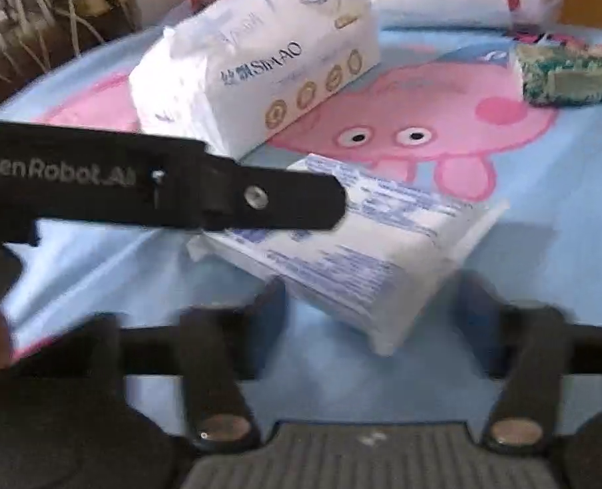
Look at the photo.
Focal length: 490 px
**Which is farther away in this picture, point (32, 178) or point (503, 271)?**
point (503, 271)

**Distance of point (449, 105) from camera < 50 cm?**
yes

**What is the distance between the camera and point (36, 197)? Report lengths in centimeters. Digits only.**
8.9

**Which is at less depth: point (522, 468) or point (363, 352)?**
point (522, 468)

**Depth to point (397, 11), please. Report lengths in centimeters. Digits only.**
38.0

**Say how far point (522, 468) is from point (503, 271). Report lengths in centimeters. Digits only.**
12.8

